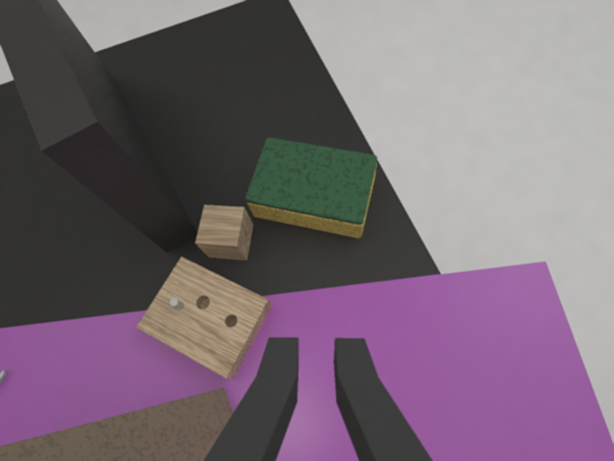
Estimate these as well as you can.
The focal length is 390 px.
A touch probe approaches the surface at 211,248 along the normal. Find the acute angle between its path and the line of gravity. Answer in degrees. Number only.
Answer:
90
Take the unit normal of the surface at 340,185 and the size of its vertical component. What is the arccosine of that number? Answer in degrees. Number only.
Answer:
0
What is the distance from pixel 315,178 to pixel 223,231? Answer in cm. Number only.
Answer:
9.7
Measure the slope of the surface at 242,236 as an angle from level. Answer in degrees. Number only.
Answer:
89
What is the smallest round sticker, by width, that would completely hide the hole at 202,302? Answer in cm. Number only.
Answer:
1.2
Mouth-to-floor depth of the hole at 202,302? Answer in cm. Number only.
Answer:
1.2
